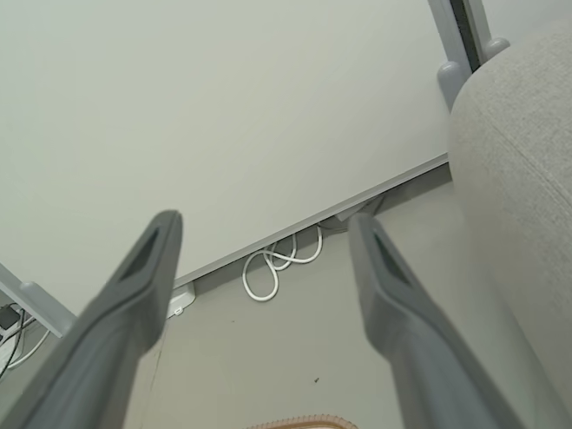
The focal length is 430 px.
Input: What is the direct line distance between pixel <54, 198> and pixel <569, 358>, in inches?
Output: 32.2 inches
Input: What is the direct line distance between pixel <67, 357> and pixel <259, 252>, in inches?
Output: 35.3 inches
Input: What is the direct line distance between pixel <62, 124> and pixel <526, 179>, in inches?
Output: 27.4 inches
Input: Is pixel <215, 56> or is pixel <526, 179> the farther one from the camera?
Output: pixel <215, 56>
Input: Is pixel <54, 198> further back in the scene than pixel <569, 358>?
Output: yes
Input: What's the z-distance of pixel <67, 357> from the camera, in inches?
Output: 2.6 inches
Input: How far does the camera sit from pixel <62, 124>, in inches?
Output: 27.9 inches
